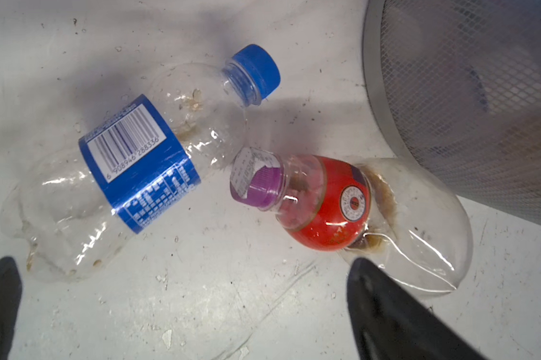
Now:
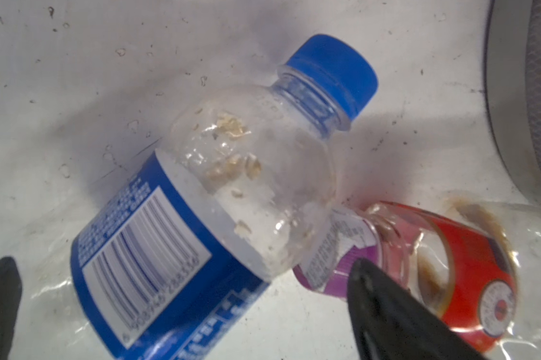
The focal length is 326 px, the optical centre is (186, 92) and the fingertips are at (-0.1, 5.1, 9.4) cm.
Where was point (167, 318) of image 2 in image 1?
[134, 169]
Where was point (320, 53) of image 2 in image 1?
[248, 53]
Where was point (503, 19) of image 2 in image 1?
[369, 36]
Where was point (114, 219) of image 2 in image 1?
[110, 120]
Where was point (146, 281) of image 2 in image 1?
[127, 148]
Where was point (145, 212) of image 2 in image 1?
[130, 116]
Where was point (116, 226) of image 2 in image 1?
[112, 123]
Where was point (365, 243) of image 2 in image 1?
[272, 165]
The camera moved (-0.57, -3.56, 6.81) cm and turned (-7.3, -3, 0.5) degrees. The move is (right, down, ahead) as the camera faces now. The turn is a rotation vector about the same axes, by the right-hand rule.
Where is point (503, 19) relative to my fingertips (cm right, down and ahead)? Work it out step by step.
Same point in image 1: (369, 36)
Lens distortion: small
Without the rotation = (369, 36) rotated by (7.3, 3, -0.5) degrees = (398, -12)
Shift in x = 398 - 503 = -105 px
Pixels from centre = 398 - 186 = 212 px
Depth = (focal length * move right - pixels from centre * move ahead) / shift = (326 * (-0.57) - 212 * 6.81) / (-105) = (-185.82 - 1443.72) / (-105) = -1629.54 / (-105) = 15.5 cm
Right of the camera ≈ 15.1 cm
Down from the camera ≈ -3.3 cm
From the fingertips = (right, down, depth) - fingertips = (15.1, -3.3, 15.5) - (-0.1, 5.1, 9.4) = (15.2, -8.4, 6.1) cm
Is that point where the fingertips would close? no
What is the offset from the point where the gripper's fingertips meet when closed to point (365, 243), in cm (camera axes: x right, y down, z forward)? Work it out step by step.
Same point in image 1: (272, 165)
Lens distortion: small
Without the rotation = (272, 165) rotated by (7.3, 3, -0.5) degrees = (289, 122)
Shift in y = 122 - 243 = -121 px
Pixels from centre = 122 - 92 = 30 px
Depth = (focal length * move down - pixels from centre * move ahead) / shift = (326 * (-3.56) - 30 * 6.81) / (-121) = (-1160.56 - 204.3) / (-121) = -1364.86 / (-121) = 11.3 cm
Right of the camera ≈ 6.3 cm
Down from the camera ≈ 4.9 cm
From the fingertips = (right, down, depth) - fingertips = (6.3, 4.9, 11.3) - (-0.1, 5.1, 9.4) = (6.4, -0.2, 1.9) cm
Is that point where the fingertips would close? no
